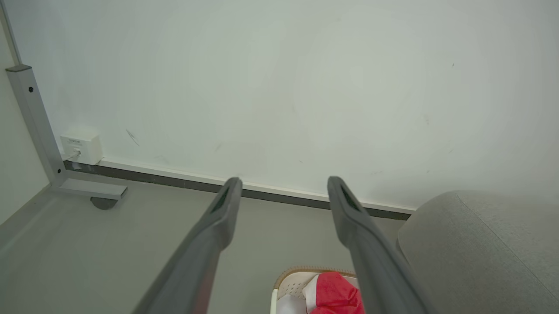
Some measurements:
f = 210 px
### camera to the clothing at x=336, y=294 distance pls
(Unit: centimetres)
43

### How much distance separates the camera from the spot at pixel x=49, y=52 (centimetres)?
52

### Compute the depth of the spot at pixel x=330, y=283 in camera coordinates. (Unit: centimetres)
44

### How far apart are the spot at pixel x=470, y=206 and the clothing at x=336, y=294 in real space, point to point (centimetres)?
39

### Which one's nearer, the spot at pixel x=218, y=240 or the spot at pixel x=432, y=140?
spot at pixel x=218, y=240

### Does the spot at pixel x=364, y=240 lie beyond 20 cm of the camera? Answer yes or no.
No

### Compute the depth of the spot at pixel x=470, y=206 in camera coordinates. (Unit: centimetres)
50

